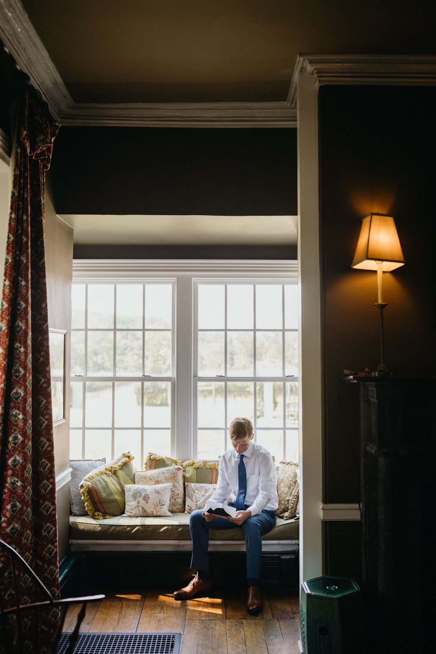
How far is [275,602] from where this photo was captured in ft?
9.57

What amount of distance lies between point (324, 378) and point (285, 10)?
1.84 m

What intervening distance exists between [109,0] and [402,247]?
191 centimetres

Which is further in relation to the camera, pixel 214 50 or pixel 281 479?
pixel 281 479

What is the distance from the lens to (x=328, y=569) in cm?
233

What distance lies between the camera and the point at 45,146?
2354mm

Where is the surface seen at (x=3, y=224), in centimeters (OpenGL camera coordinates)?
(-114, 54, -237)

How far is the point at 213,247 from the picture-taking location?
3.93m

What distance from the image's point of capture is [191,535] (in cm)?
304

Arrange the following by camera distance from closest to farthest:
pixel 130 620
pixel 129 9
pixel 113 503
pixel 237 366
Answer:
pixel 129 9
pixel 130 620
pixel 113 503
pixel 237 366

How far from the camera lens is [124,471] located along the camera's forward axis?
3.53 metres

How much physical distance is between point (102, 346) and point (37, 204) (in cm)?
176

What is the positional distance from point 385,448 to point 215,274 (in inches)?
88.3

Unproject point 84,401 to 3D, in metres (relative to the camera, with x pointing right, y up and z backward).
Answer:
(-1.17, -0.65, -3.91)

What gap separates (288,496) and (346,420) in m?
1.24

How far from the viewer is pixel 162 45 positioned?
2369 mm

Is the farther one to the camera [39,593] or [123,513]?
[123,513]

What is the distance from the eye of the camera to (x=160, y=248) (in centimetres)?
394

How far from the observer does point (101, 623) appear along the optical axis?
2.65 metres

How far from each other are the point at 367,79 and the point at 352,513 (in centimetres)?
238

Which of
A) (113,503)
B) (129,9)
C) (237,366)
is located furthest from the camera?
(237,366)

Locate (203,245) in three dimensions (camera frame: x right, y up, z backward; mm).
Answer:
(-127, 719, -3934)
